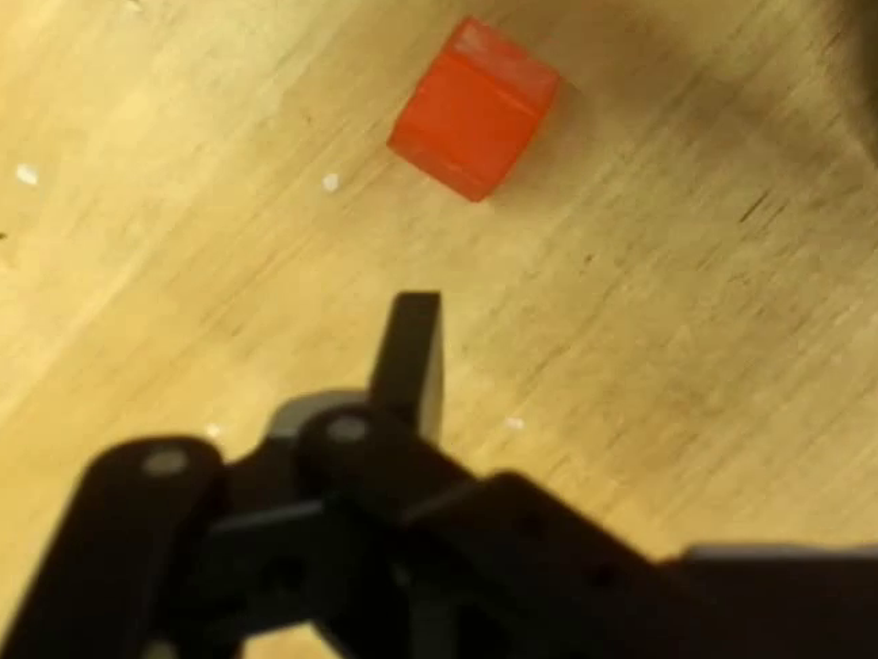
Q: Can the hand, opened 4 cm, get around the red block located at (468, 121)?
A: Yes
